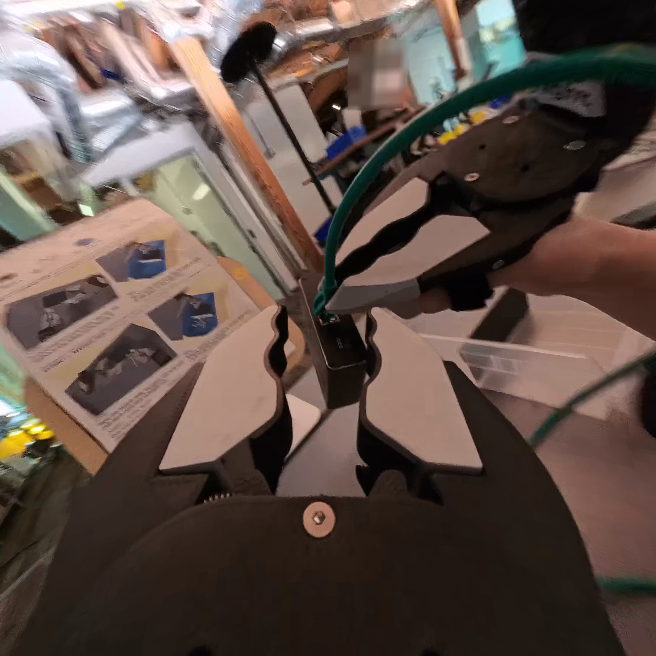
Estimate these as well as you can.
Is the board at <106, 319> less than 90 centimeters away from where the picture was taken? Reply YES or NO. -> YES
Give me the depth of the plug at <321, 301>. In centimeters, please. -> 17.6 centimeters
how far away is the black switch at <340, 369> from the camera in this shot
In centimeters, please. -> 16.2 centimeters
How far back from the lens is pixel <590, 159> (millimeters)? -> 121 millimeters
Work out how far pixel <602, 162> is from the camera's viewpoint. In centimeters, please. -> 12.2 centimeters
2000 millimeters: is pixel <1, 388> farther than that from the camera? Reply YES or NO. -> YES
